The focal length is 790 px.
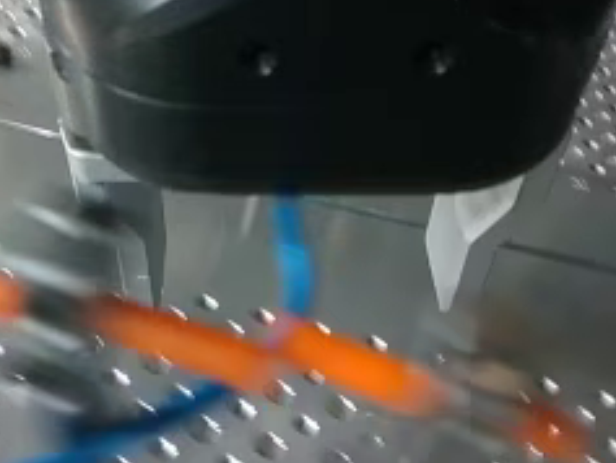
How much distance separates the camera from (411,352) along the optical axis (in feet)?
0.909

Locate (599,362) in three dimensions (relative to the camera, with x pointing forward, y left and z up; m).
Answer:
(0.294, -0.104, -0.047)

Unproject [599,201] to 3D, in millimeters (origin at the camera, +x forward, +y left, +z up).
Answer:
(370, -131, 13)

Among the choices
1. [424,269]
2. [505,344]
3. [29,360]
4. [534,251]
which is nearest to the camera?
[29,360]

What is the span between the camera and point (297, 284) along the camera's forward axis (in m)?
0.288

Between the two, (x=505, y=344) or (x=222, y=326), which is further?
(x=505, y=344)

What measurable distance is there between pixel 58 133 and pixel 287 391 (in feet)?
0.487

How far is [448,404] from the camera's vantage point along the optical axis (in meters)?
0.263

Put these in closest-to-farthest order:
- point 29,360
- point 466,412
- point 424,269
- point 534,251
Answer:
point 29,360 < point 466,412 < point 424,269 < point 534,251

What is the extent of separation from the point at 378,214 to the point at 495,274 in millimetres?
51

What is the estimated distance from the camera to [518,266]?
32.4 cm

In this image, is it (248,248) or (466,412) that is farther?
(248,248)

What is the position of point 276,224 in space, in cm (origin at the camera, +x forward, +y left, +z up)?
(30.9, 1.2, 0.3)

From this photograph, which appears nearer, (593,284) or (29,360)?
(29,360)

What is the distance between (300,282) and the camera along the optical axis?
28.9cm

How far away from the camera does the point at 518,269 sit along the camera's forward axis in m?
0.323

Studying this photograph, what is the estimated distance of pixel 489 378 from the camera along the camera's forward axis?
27.6cm

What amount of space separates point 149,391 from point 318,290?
0.258 ft

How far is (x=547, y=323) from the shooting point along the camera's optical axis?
0.304 m

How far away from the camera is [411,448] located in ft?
0.808

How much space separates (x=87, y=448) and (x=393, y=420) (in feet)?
0.315

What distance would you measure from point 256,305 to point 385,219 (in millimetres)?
78

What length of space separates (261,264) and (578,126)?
0.206 m
